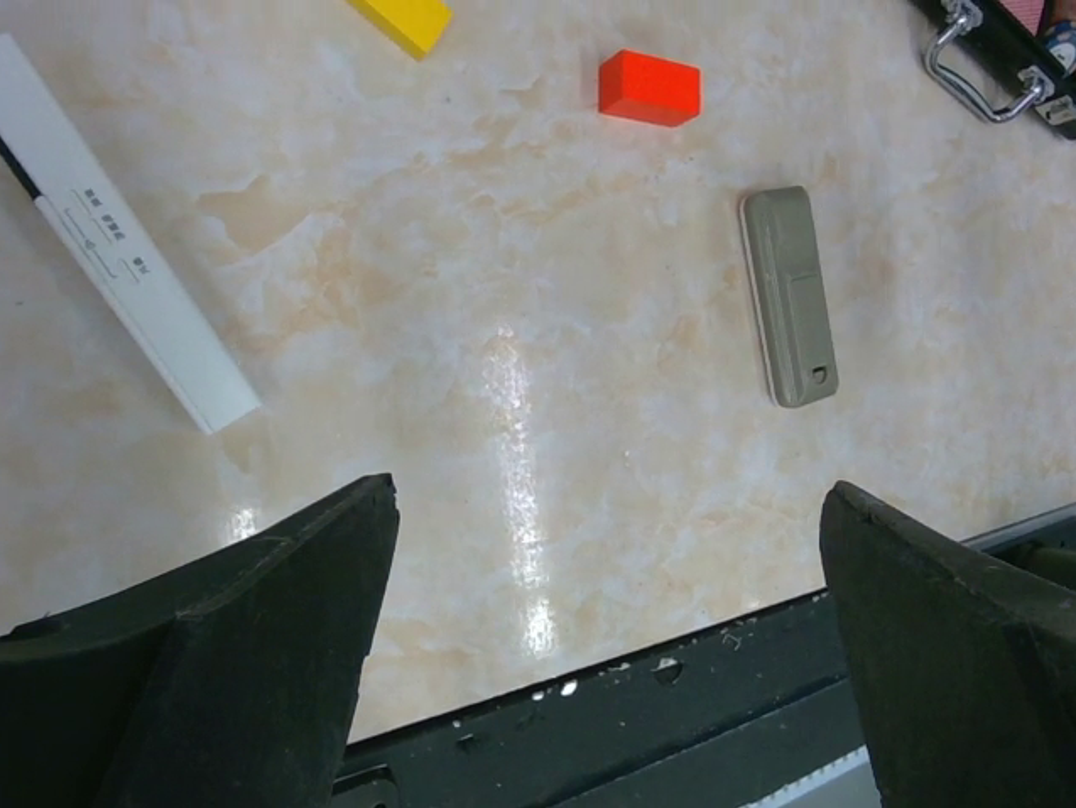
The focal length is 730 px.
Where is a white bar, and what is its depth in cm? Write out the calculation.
Pixel: (93, 230)
Edge pixels: (69, 250), (129, 206)
Span in pixels = sqrt((129 - 69)^2 + (250 - 206)^2) = 74 px
True span ≈ 2.5 cm
Distance from the camera = focal length * true span / span in pixels = 730 * 2.5 / 74 = 24.7 cm
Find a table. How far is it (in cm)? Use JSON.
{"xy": [431, 305], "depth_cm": 35.1}
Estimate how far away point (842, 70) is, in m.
0.48
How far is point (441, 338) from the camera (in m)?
0.35
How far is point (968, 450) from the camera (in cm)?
56.2
